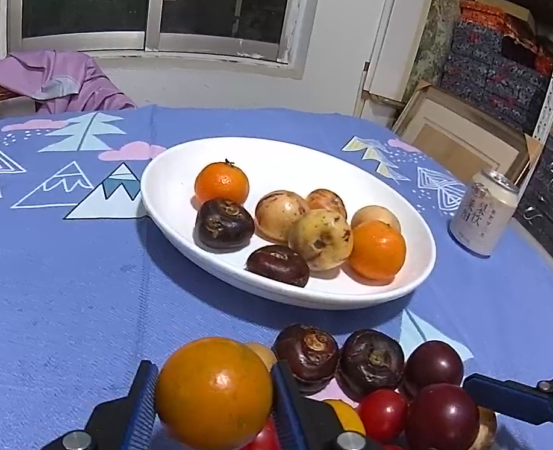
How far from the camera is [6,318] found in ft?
0.587

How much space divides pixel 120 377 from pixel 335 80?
1.532 m

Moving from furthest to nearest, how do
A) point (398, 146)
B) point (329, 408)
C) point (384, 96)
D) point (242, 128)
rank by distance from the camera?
point (384, 96), point (398, 146), point (242, 128), point (329, 408)

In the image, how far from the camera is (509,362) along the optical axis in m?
0.255

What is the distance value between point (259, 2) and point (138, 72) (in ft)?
1.877

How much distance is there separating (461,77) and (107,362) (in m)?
1.738

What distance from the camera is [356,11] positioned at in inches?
52.41

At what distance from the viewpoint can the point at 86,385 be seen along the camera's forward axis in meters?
0.160

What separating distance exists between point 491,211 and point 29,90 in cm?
109.3

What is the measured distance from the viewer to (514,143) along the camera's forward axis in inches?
42.77

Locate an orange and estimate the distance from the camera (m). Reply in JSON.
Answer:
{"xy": [214, 394], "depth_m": 0.093}

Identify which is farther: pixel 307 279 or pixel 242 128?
pixel 242 128

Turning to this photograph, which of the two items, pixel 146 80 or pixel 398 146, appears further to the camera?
pixel 146 80

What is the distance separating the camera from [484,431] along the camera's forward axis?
16.3cm

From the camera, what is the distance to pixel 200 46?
1327mm

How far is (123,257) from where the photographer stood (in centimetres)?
25.1

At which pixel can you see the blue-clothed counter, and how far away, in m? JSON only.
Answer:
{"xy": [8, 366], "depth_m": 0.153}

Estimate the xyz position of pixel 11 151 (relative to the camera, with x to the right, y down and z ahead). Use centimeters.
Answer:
(-31.0, -10.2, 35.8)

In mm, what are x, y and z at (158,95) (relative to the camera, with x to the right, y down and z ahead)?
(-419, -496, 1277)
